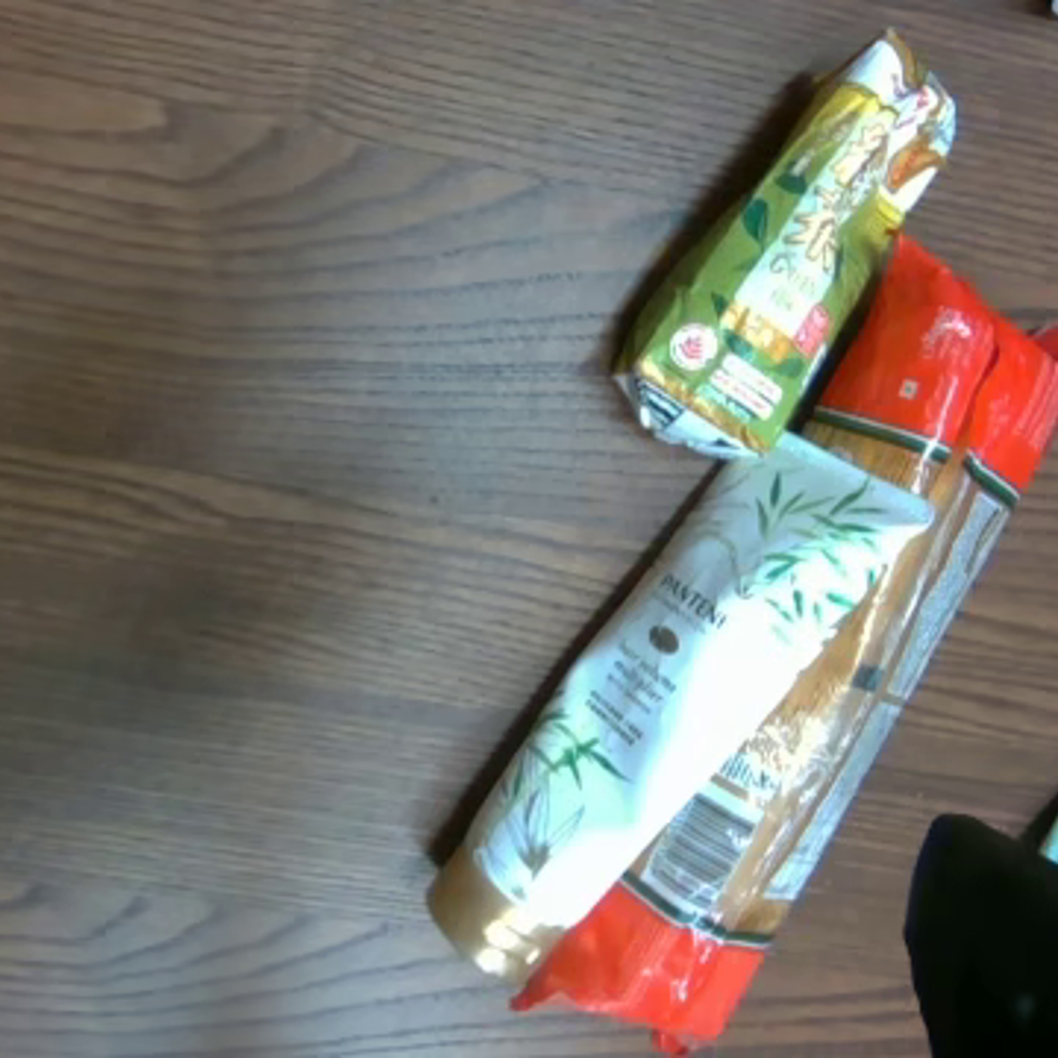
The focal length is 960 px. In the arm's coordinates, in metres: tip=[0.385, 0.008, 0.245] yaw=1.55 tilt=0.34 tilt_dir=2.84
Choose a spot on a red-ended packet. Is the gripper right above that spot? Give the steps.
Red-ended packet: at (953, 386)
Spot straight below the gripper: (321, 534)
Error right in the image ≈ 0.203 m
Error up in the image ≈ 0.054 m
Image right, in the arm's axes = (cos(yaw), sin(yaw)) = (cos(1.55), sin(1.55)) = (0.021, 1.000)
Image up, in the arm's axes = (-sin(yaw), cos(yaw)) = (-1.000, 0.021)
Move = error right × image right + error up × image up = 0.203 × (0.021, 1.000) + 0.054 × (-1.000, 0.021) = (-0.050, 0.204) m
New position = tip + move = (0.385, 0.008) + (-0.050, 0.204) = (0.335, 0.212) m
Distance to move = √((-0.050)² + 0.204²) = 0.210 m
Lined up (within 0.02 m)? 0.210 ≥ 0.02, so no
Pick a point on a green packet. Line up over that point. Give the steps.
Green packet: at (756, 298)
Spot straight below the gripper: (321, 534)
Error right in the image ≈ 0.136 m
Error up in the image ≈ 0.081 m
Image right, in the arm's axes = (cos(yaw), sin(yaw)) = (cos(1.55), sin(1.55)) = (0.021, 1.000)
Image up, in the arm's axes = (-sin(yaw), cos(yaw)) = (-1.000, 0.021)
Move = error right × image right + error up × image up = 0.136 × (0.021, 1.000) + 0.081 × (-1.000, 0.021) = (-0.078, 0.138) m
New position = tip + move = (0.385, 0.008) + (-0.078, 0.138) = (0.307, 0.146) m
Distance to move = √((-0.078)² + 0.138²) = 0.159 m
Lined up to begin with (within 0.02 m)? 0.159 ≥ 0.02, so no
